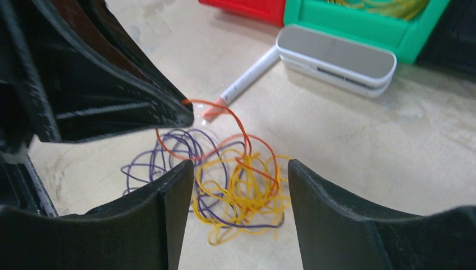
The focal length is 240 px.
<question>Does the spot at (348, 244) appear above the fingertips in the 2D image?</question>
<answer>no</answer>
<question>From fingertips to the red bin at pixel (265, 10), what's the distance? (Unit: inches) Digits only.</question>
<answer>7.0</answer>
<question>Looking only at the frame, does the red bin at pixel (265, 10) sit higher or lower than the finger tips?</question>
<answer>higher</answer>
